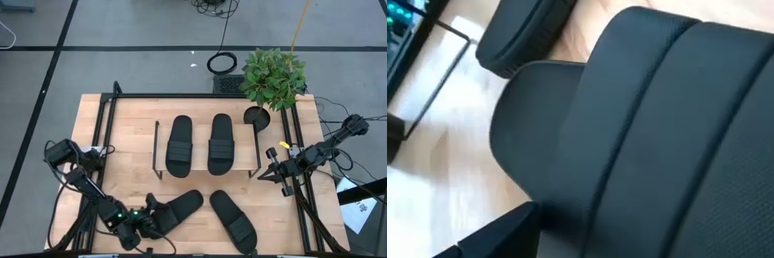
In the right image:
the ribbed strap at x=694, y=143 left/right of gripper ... Right
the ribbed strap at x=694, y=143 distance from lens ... 8.7cm
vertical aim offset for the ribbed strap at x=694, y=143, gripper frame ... 2.9cm up
